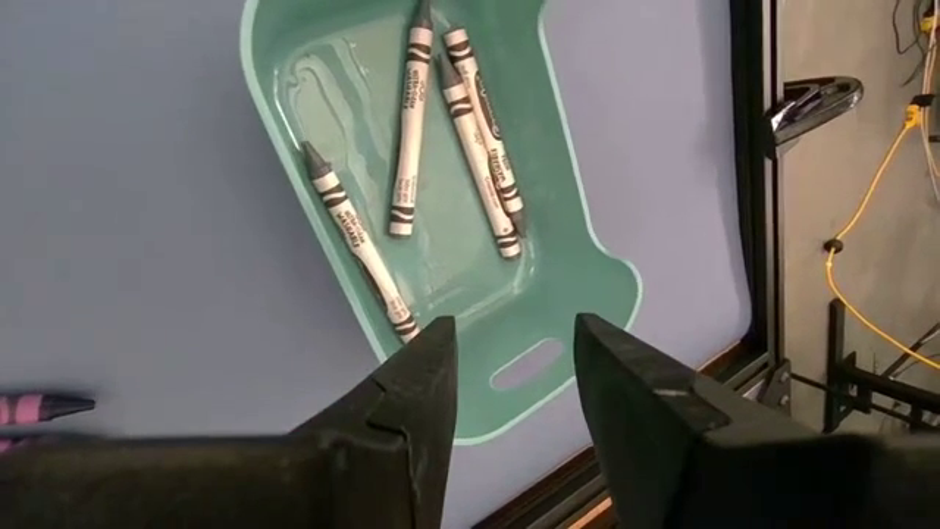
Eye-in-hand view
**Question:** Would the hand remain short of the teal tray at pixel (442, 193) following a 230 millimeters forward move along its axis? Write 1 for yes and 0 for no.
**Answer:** 0

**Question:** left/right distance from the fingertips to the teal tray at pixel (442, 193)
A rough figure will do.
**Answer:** Left by 2 centimeters

